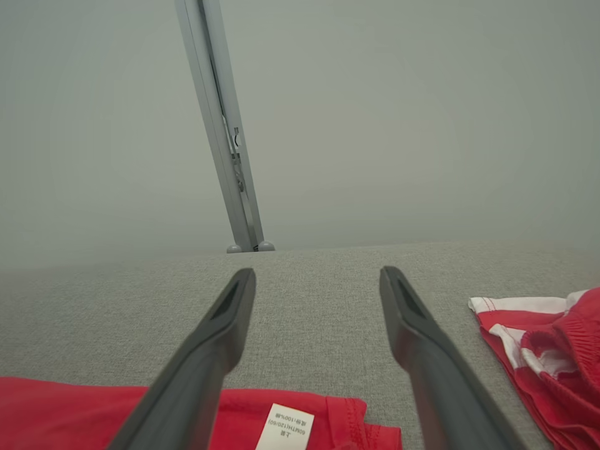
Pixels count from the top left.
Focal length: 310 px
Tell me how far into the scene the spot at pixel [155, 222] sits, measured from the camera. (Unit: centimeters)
Roughly 77.4cm
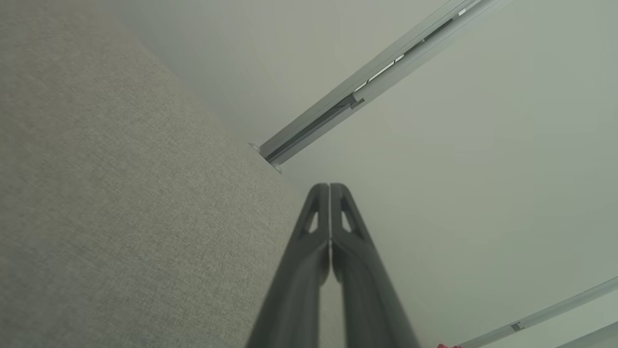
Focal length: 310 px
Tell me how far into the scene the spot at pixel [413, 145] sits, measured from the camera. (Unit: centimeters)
Roughly 73.0cm
